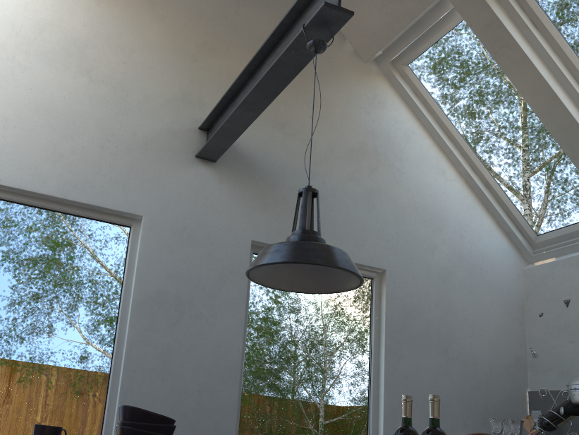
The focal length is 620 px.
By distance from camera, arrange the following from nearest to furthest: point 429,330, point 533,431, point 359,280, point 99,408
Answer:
point 359,280 → point 99,408 → point 533,431 → point 429,330

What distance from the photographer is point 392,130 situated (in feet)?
15.1

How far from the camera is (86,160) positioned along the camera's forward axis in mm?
3483

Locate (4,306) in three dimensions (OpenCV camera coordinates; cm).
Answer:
(-153, 47, 313)

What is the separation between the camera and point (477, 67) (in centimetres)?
433

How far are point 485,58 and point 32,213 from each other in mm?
3014

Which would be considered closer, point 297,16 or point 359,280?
point 359,280

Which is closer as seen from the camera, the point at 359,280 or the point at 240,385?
the point at 359,280

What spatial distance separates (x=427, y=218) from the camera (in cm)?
452

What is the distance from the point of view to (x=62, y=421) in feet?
10.1

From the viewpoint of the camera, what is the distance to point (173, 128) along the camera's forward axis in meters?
3.81

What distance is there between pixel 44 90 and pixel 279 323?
1975 millimetres

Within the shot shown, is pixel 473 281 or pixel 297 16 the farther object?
pixel 473 281

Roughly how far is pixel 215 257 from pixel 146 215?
19.0 inches

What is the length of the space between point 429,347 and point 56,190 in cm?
258

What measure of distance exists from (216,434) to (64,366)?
0.93 m

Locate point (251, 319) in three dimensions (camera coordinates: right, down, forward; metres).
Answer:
(-0.24, 0.62, 3.75)

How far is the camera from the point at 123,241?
3537 mm

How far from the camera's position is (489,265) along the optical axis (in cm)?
465

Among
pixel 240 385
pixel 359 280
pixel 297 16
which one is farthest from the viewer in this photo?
pixel 240 385

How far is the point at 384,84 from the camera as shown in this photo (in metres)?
4.70

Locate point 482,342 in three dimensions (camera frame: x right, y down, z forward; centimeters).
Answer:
(130, 87, 442)

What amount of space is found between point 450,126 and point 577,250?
120cm
